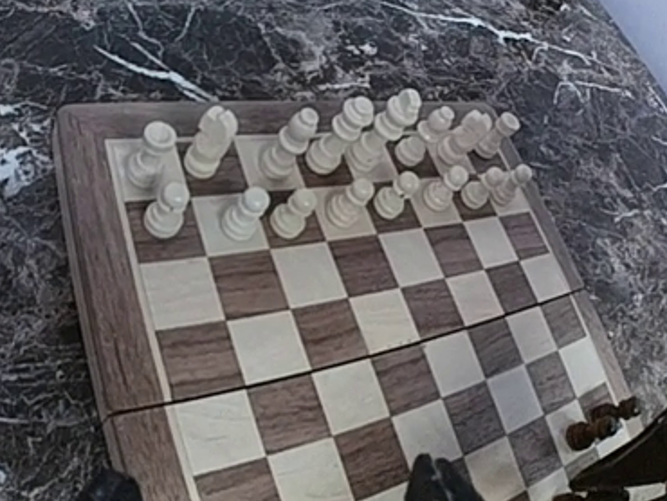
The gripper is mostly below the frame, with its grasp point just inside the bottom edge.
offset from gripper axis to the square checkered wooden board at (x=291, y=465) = Right: 0.8 cm, down: 11.1 cm
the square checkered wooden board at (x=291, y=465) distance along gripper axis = 9.4 cm
